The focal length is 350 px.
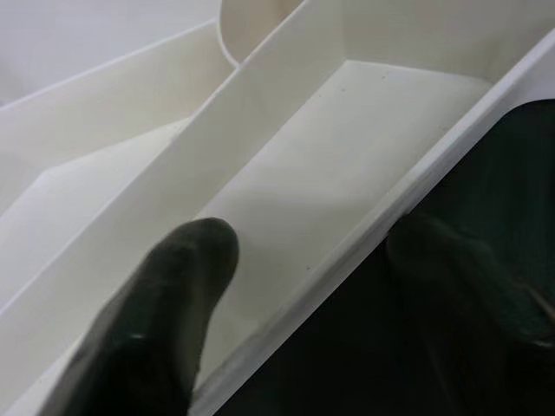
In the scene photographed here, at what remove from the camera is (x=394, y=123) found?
12.9 cm

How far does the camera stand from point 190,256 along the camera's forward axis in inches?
2.85

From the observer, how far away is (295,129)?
0.476 feet

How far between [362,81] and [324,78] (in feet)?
0.056

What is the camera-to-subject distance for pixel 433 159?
0.087m

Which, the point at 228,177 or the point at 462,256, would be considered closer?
the point at 462,256

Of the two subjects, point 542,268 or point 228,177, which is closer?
point 542,268

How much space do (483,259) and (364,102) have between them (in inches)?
3.55

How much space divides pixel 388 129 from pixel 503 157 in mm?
39

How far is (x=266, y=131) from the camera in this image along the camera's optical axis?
0.476 feet

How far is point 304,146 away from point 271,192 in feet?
0.075

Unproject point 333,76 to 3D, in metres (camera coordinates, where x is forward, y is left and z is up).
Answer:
(0.155, -0.023, 0.058)

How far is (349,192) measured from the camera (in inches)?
4.70

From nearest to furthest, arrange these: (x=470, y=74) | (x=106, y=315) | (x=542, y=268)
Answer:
1. (x=106, y=315)
2. (x=542, y=268)
3. (x=470, y=74)

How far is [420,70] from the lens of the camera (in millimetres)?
138

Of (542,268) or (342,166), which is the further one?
(342,166)

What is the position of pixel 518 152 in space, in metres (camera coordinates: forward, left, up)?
(0.102, -0.069, 0.016)

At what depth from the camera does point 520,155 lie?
0.101 meters

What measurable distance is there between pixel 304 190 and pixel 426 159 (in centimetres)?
4.9

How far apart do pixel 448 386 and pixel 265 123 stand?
0.109 metres

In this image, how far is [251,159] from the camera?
14.6 centimetres

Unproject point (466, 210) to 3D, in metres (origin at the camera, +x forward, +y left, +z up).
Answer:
(0.101, -0.054, -0.001)

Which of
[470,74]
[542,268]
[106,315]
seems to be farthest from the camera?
[470,74]
